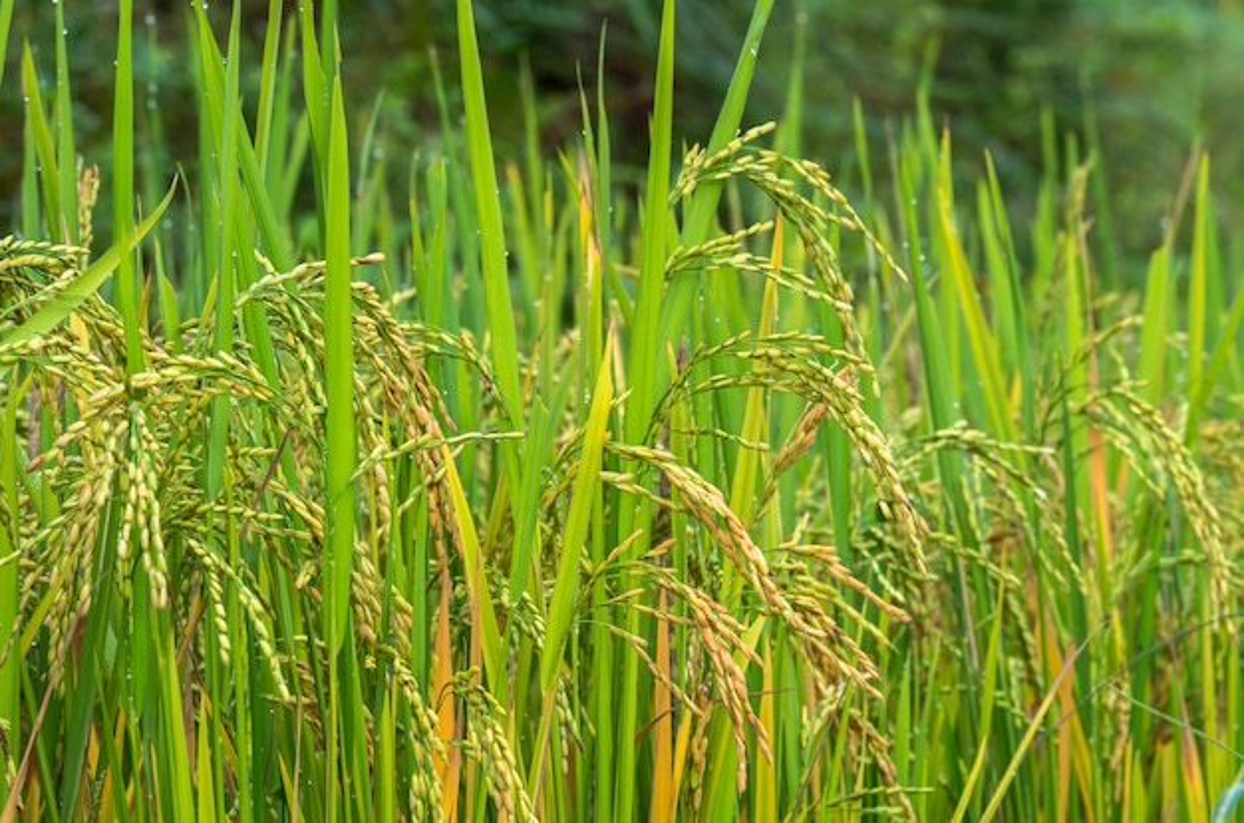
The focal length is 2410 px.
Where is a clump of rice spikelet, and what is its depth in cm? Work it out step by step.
Pixel: (1175, 472)
Endpoints: (1111, 388), (1237, 631)
Size in the image = √((1237 - 1111)² + (631 - 388)²) = 274 px
True size ≈ 17.8 cm
Depth = focal length · true size / size in the image = 2410 · 17.8 / 274 = 156.6 cm
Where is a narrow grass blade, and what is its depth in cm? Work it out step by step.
Pixel: (577, 525)
Endpoints: (545, 688), (613, 338)
Size in the image = √((613 - 545)² + (688 - 338)²) = 357 px
True size ≈ 19.1 cm
Depth = focal length · true size / size in the image = 2410 · 19.1 / 357 = 128.9 cm
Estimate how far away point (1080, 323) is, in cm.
203.5
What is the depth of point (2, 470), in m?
1.303
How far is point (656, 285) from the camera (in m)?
1.342
